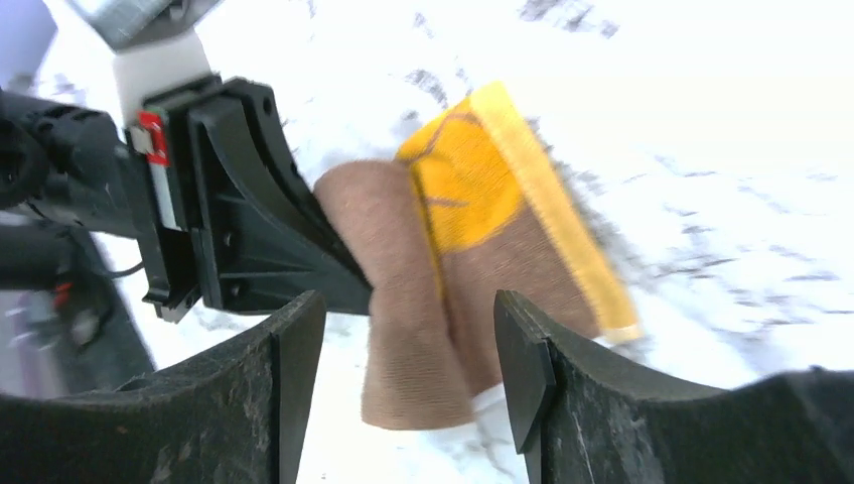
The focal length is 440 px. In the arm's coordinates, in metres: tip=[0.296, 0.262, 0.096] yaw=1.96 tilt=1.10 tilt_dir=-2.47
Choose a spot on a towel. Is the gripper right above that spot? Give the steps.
Towel: at (457, 222)
Spot straight below the gripper: (480, 302)
Error right in the picture ≈ -0.009 m
Error up in the picture ≈ 0.038 m
Picture right, in the arm's axes = (cos(yaw), sin(yaw)) = (cos(1.96), sin(1.96)) = (-0.379, 0.925)
Picture up, in the arm's axes = (-sin(yaw), cos(yaw)) = (-0.925, -0.379)
Move = error right × picture right + error up × picture up = -0.009 × (-0.379, 0.925) + 0.038 × (-0.925, -0.379) = (-0.032, -0.023) m
Target = tip + move = (0.296, 0.262) + (-0.032, -0.023) = (0.264, 0.239) m
Length of the move = √((-0.032)² + (-0.023)²) = 0.039 m
Lined up (within 0.02 m)? 0.039 ≥ 0.02, so no
